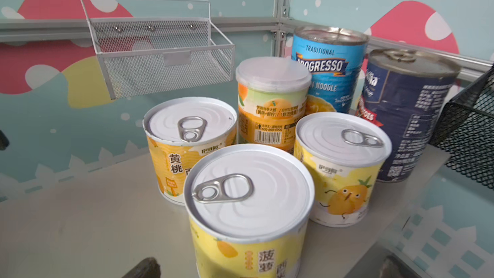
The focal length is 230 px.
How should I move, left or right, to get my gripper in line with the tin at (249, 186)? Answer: Left
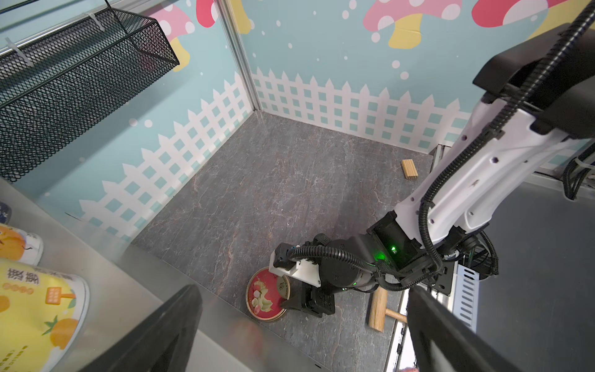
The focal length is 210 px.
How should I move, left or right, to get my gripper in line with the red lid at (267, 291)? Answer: Left
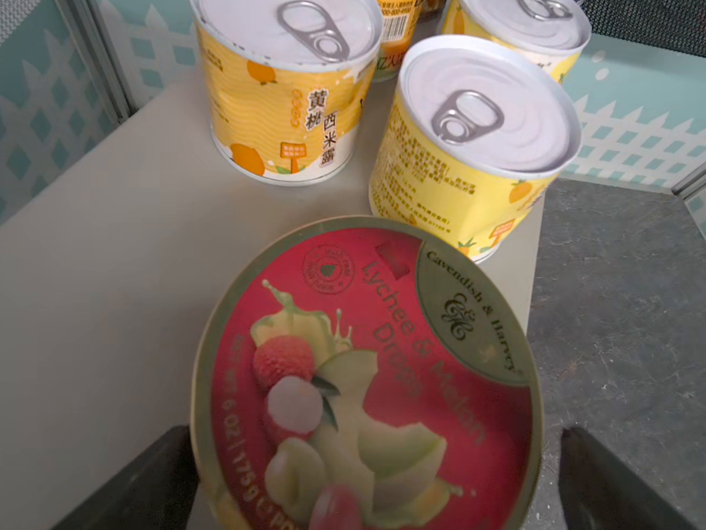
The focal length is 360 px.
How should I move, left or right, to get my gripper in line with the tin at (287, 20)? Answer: Left
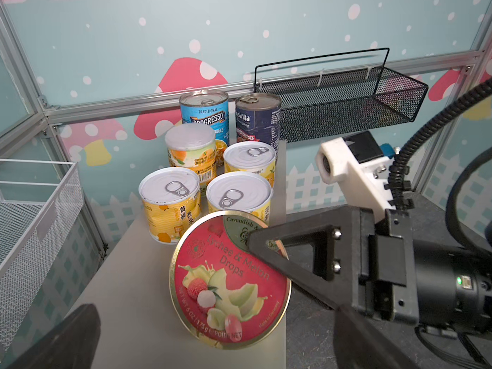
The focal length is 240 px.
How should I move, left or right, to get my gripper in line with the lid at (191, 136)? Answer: Left
